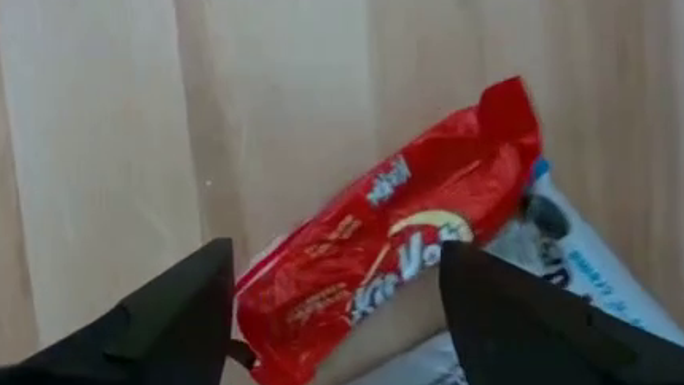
**Question:** For this image, determine the depth of pixel [264, 115]. (in cm) Just the number.
**Answer:** 12.5

**Question:** Please estimate how far the red bar seen at [392, 263] lies from pixel [13, 153]. (in cm) Just the number.
**Answer:** 9.4

**Question:** distance from pixel [582, 137] to pixel [563, 0] in cm? Just the number.
**Answer:** 3.5

**Question:** Camera-to-red bar seen at [392, 263] range in cm? Just the number.
**Answer:** 11.7

